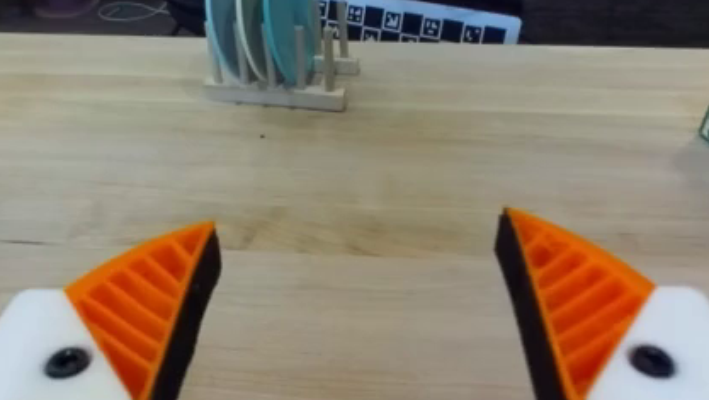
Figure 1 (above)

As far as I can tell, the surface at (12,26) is 109.8 inches from the camera.
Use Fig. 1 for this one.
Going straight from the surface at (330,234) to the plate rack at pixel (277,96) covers 6.8 inches.
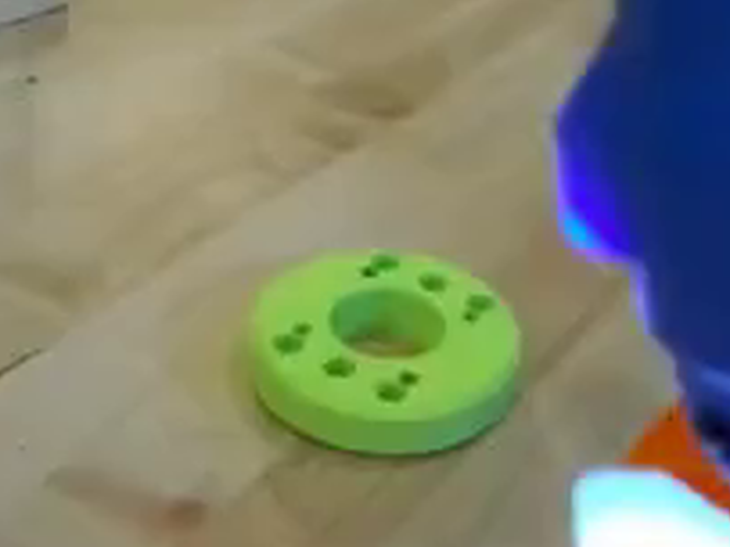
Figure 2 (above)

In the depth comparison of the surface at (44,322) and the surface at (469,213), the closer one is the surface at (44,322).
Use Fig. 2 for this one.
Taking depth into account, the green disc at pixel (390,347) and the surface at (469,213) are 3.8 inches apart.
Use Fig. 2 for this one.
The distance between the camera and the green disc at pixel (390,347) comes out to 17.5 inches.
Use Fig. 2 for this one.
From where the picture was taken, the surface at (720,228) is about 4.4 inches away.
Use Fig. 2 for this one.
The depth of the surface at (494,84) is 24.4 inches.
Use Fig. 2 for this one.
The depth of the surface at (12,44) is 23.8 inches.
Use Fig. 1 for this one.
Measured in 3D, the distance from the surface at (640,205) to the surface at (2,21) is 122.4 inches.
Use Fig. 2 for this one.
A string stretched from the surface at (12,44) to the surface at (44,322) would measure 8.0 inches.
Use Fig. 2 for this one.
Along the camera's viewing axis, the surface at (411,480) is 15.6 inches out.
